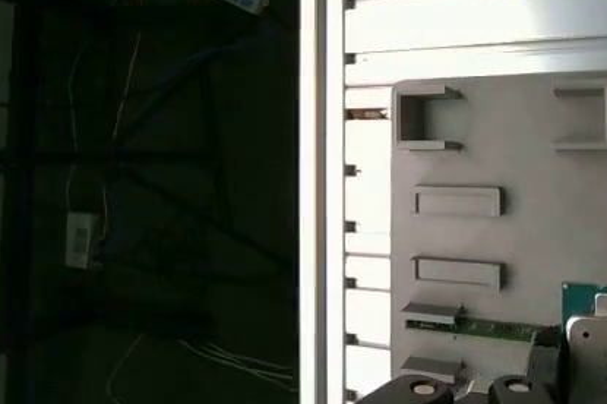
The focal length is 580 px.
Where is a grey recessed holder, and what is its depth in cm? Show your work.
Location: (410, 119)
Edge pixels: (427, 84), (427, 151)
Span in the image = 151 - 84 = 67 px
Actual span ≈ 3.8 cm
Distance from the camera = focal length · actual span / span in the image = 580 · 3.8 / 67 = 32.9 cm
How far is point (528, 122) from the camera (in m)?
0.328
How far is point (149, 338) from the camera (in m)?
1.353
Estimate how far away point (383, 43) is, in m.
0.370
